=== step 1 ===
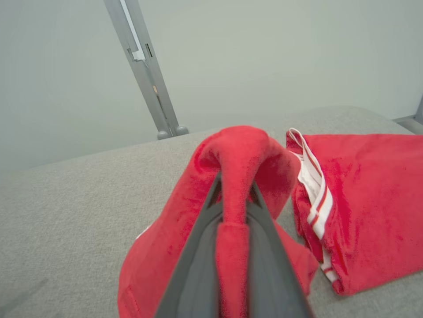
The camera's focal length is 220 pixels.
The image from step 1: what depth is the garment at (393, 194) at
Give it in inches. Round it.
about 8 inches
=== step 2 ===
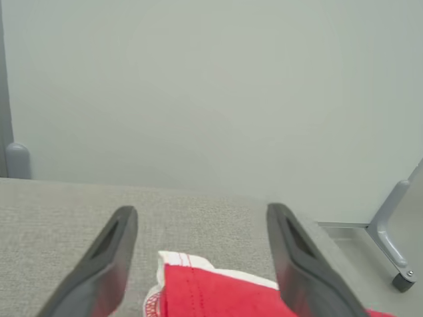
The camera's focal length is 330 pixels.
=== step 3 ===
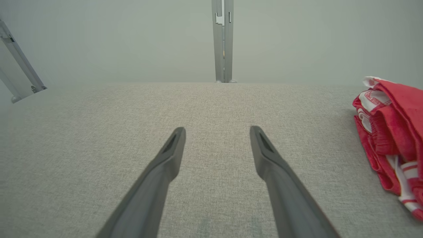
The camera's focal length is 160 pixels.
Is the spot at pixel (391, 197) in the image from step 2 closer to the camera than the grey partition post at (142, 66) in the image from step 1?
no
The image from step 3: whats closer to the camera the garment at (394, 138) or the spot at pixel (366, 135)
the garment at (394, 138)
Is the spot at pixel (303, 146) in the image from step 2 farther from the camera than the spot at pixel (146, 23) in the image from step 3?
yes
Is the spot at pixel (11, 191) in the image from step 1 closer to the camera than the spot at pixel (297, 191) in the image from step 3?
no
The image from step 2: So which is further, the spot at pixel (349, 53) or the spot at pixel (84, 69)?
the spot at pixel (349, 53)
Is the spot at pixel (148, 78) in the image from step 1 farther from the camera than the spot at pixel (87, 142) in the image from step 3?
yes
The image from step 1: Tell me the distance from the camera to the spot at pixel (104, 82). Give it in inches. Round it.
about 26 inches
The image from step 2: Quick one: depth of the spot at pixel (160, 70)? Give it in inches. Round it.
about 24 inches
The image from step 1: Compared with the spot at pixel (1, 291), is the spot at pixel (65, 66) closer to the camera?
no
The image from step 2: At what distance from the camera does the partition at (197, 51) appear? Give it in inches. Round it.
about 24 inches
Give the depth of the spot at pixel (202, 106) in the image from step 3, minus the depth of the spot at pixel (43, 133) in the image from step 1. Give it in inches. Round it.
-16 inches
